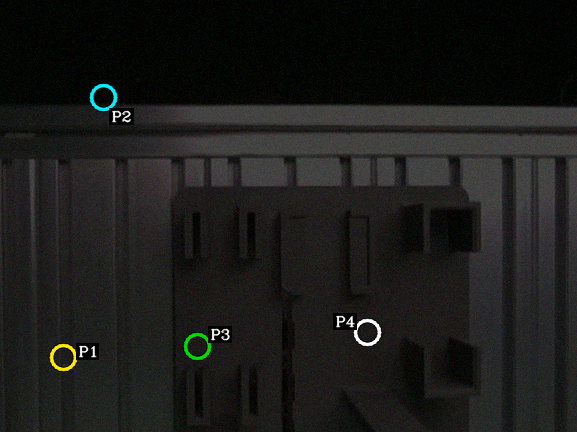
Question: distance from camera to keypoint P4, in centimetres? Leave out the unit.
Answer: 38.6

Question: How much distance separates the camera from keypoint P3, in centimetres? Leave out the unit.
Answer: 37.6

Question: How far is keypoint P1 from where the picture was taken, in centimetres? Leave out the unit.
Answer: 37.1

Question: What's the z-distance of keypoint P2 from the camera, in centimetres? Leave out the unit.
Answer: 117.4

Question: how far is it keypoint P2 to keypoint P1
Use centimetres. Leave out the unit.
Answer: 90.8

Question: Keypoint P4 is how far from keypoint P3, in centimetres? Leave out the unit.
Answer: 11.9

